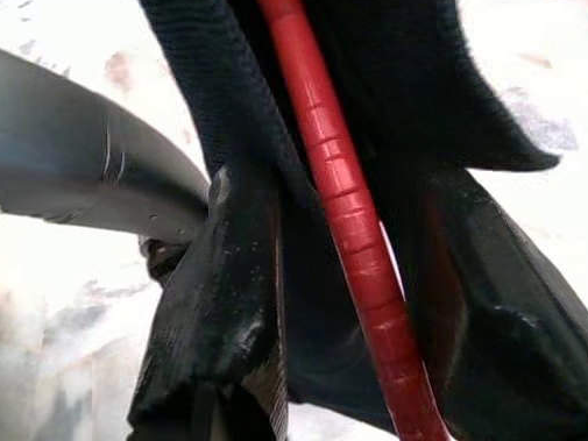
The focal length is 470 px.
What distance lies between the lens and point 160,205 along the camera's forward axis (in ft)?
1.169

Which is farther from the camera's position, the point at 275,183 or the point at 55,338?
the point at 55,338

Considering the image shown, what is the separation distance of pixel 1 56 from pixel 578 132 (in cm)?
96.5

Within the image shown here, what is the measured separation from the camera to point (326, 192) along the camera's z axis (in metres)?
0.077

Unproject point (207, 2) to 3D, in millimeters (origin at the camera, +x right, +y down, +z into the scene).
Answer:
(-12, -31, 65)

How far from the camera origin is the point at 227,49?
70 mm

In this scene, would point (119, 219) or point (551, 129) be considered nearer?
point (119, 219)

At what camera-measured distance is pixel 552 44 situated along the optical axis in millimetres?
984

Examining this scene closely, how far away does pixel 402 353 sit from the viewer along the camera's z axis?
73 mm

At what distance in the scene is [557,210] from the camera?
0.844 metres

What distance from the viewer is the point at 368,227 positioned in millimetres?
75

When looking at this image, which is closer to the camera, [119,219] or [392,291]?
[392,291]

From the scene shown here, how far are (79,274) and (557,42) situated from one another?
1.078 meters

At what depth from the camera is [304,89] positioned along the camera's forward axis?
74mm

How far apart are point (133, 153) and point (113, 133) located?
0.021 m

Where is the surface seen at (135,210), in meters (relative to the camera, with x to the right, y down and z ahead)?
(-0.115, -0.008, 0.338)
